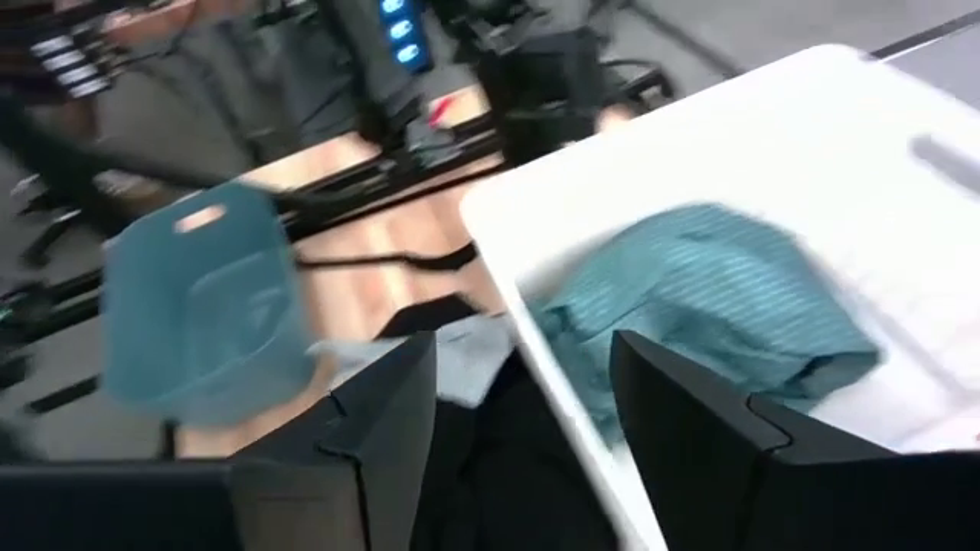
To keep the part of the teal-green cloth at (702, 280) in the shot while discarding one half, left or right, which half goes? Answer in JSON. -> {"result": "left"}
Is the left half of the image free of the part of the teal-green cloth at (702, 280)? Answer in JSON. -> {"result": "yes"}
